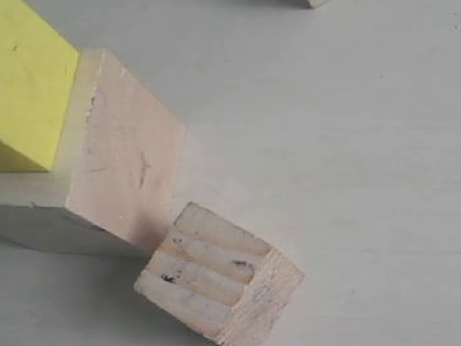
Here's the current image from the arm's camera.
### Suppose the smallest pale cube at 225,282 and the big pale block at 100,204 swapped spots. In the image, which side of the big pale block at 100,204 would the smallest pale cube at 225,282 then be on: right or left?
left

### In a pixel editor, which arrow, left or right, would you hold to drag a marker placed on the smallest pale cube at 225,282 over to the big pale block at 100,204?
left

